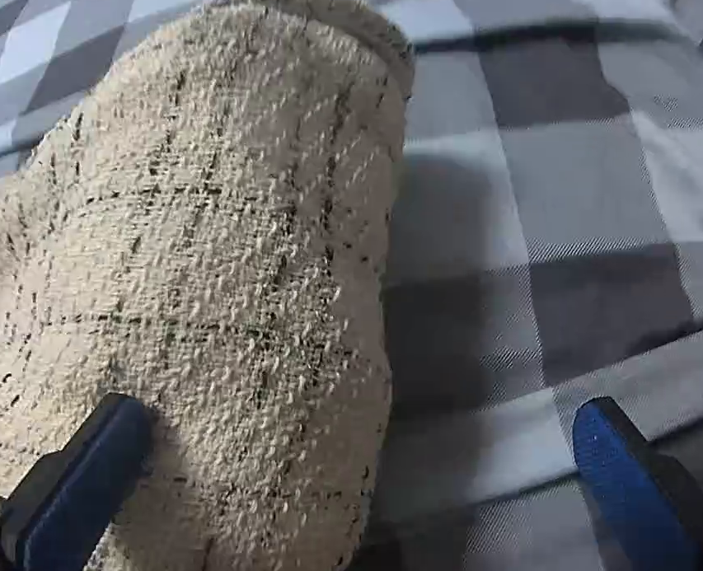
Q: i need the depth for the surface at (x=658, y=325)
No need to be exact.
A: It's 7 in away.
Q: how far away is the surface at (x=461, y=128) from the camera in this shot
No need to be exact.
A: Looks like 8 in.
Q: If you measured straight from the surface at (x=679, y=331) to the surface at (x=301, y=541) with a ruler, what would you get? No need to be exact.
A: That's roughly 6 in.
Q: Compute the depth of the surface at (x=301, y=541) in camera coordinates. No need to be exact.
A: I'd say 4 in.
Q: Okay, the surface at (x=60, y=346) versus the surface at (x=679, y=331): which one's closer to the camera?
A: The surface at (x=60, y=346) is in front.
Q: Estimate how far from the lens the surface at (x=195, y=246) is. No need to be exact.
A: 5 in or so.
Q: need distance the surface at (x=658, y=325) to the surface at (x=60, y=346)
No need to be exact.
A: Estimated: 8 in.
